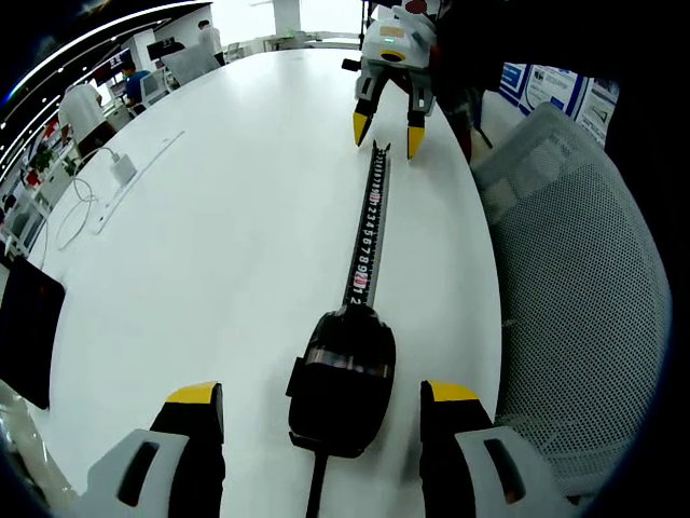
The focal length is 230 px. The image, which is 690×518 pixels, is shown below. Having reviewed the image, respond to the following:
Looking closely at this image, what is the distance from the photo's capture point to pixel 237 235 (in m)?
0.223

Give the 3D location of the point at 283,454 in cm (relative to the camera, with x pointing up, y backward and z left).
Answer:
(-13.9, -13.3, 3.8)

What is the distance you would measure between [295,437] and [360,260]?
0.152 meters

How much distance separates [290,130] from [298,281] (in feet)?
0.917

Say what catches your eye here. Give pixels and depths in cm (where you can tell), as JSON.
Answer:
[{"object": "case", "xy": [342, 373], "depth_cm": 8.8}, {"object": "grey mesh chair", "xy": [571, 302]}, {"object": "blade", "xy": [367, 226], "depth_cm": 22.1}]

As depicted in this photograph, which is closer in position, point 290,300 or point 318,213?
point 290,300

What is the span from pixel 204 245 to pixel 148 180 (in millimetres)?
241

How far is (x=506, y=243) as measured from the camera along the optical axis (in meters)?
0.246

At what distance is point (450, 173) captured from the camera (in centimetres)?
28.3

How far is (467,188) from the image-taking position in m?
0.269

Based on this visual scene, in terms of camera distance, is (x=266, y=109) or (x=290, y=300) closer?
(x=290, y=300)

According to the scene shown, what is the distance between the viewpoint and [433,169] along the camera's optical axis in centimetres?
28.2

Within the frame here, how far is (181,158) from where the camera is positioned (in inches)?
12.01

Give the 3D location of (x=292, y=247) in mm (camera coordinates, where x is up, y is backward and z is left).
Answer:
(25, -216, 38)

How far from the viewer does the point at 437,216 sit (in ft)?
0.786

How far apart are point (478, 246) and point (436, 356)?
139mm

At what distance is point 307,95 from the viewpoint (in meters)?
0.416

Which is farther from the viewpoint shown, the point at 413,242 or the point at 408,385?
the point at 413,242
